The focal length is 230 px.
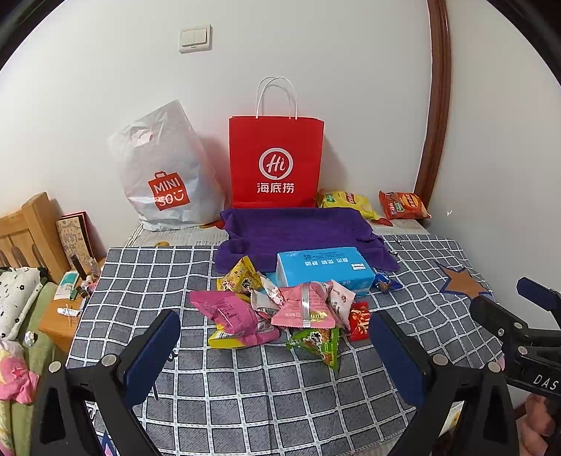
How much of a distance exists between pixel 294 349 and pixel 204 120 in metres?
0.589

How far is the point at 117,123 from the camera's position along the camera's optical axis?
1.610ft

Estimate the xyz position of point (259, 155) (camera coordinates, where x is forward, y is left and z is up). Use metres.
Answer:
(0.533, 0.051, 0.179)

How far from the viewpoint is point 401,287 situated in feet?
1.304

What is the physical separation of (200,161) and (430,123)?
0.780 m

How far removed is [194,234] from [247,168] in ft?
0.689

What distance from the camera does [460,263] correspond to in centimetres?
48.2

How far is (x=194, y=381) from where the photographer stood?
22.7 centimetres

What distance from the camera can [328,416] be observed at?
19.9 cm

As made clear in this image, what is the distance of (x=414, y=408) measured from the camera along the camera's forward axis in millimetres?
192

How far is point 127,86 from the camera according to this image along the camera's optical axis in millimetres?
441

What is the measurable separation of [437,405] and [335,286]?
0.928ft

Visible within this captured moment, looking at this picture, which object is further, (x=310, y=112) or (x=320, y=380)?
(x=310, y=112)

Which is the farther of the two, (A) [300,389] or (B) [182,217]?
(B) [182,217]

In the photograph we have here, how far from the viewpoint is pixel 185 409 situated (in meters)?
0.191

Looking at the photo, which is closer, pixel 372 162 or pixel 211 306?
pixel 211 306

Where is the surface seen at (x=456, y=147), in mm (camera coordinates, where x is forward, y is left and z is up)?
(568, -605, 292)
